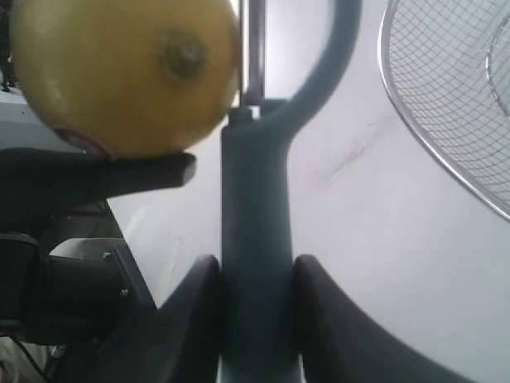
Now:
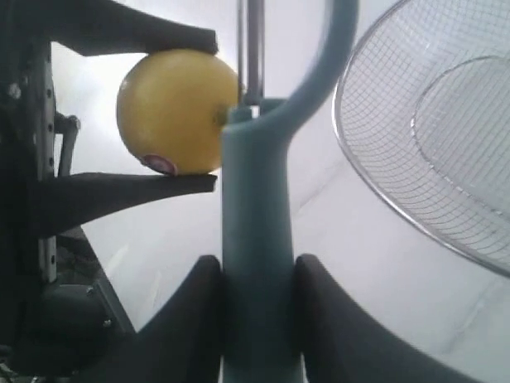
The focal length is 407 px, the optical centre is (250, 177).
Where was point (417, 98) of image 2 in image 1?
[496, 29]
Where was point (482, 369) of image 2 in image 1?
out of view
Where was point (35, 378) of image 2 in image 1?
[54, 346]
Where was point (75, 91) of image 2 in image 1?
hidden
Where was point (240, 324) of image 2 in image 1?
moved
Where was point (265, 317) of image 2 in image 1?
moved
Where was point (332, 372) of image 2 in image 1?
on the gripper
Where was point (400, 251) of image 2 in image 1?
[464, 234]
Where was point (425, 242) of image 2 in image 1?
[500, 224]
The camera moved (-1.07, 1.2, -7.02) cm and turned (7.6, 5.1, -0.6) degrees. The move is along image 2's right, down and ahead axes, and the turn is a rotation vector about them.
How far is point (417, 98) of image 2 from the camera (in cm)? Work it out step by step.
In image 1: (496, 29)
Lens distortion: small
Without the rotation = (496, 29) rotated by (-7.6, -5.1, 0.6) degrees = (442, 95)
Disparity in x = 442 - 417 = 25 px
Pixels from centre = 442 - 250 = 192 px
Depth = (focal length × move right - pixels from centre × move ahead) / disparity = (407 × (-1.07) - 192 × (-7.02)) / 25 = (-435.49 - (-1347.84)) / 25 = 912.35 / 25 = 36.5 cm
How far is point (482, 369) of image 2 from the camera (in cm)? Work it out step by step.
In image 1: out of view, so can't triangulate
Depth ≈ 27.0 cm
